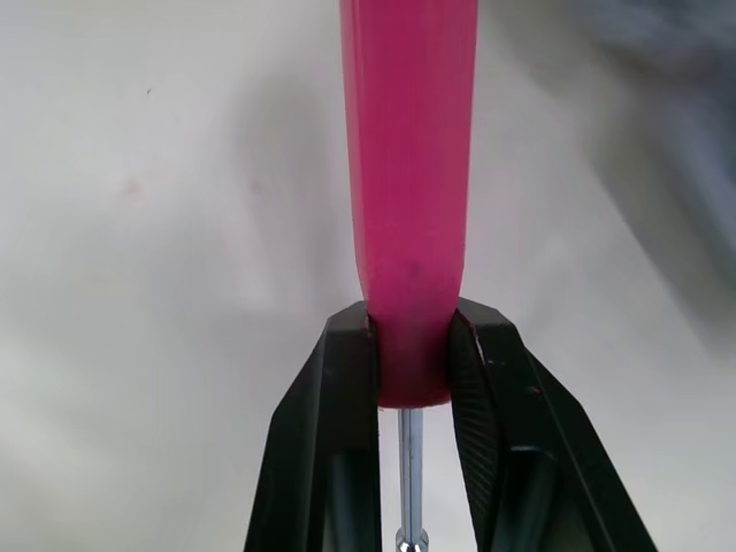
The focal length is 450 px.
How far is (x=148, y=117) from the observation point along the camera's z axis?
113mm

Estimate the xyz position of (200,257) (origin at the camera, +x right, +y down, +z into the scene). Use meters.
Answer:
(-0.048, -0.006, 0.128)

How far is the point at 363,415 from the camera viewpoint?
6.3 centimetres

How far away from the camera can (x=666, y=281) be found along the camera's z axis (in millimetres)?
144

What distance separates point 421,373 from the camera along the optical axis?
3.35 inches

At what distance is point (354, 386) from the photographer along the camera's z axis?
0.216ft

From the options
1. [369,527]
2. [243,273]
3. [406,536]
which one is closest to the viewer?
[369,527]

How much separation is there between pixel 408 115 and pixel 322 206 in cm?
5.9

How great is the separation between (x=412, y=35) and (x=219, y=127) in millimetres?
67

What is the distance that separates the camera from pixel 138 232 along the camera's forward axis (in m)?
0.124

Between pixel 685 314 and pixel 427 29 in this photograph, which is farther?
pixel 685 314

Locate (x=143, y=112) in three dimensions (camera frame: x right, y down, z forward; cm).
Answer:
(-5.7, -4.2, 11.2)

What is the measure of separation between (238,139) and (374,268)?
0.061 metres

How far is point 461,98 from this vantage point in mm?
70

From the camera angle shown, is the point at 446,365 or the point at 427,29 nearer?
the point at 427,29

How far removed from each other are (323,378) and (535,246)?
0.091 metres

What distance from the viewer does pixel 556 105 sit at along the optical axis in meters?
0.117

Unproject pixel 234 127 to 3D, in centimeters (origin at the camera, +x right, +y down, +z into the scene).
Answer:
(-3.4, -3.9, 11.5)

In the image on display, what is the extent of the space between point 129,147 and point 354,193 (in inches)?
2.86

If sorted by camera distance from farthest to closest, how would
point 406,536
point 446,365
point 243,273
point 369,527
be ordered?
point 243,273
point 406,536
point 446,365
point 369,527

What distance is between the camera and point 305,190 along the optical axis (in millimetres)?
123

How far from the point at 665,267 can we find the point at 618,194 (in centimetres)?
3.2

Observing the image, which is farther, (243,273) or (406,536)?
(243,273)
